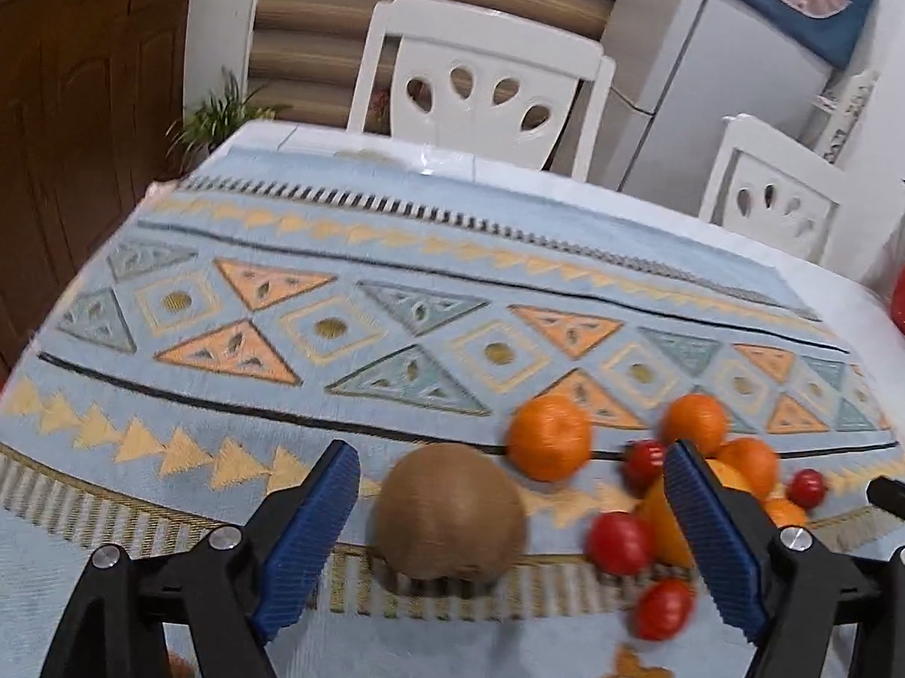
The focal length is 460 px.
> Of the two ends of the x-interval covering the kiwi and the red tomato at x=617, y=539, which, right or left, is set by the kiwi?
left
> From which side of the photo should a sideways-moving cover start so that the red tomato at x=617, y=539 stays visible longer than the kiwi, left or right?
left
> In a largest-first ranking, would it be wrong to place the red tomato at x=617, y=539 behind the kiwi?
no
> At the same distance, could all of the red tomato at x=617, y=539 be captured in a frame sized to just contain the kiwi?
yes
